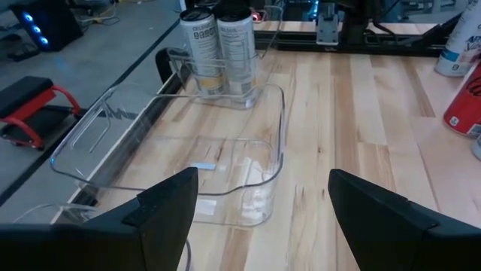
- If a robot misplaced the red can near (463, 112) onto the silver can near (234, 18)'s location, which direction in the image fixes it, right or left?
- right
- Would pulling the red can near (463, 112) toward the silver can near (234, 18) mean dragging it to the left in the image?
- yes
